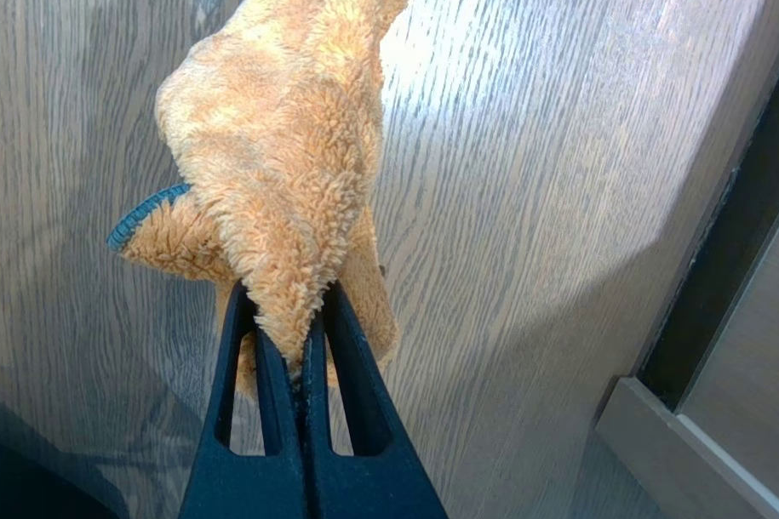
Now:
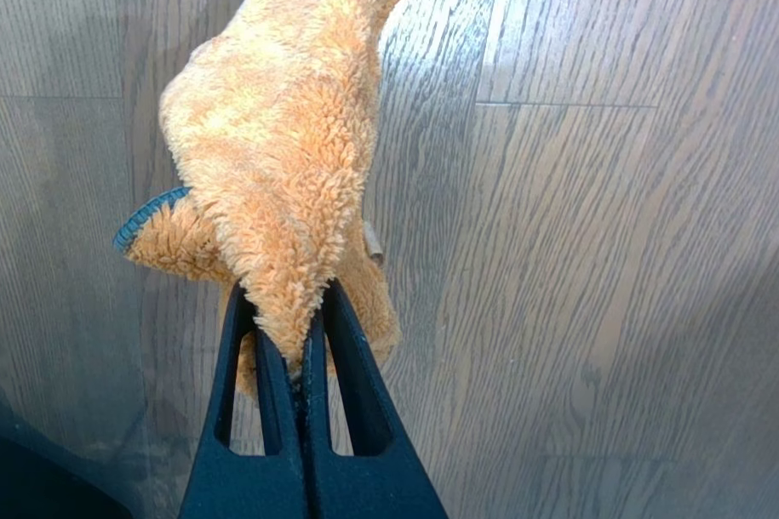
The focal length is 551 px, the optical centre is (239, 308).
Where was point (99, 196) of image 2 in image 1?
out of view
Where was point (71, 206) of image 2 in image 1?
out of view
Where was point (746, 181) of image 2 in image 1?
[459, 284]
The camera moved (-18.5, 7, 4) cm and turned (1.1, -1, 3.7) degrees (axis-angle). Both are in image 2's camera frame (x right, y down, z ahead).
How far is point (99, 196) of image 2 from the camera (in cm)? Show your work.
In image 1: out of view, so can't triangulate
Depth ≈ 42.1 cm
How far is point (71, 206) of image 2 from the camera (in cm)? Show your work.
In image 1: out of view, so can't triangulate
Depth ≈ 42.6 cm
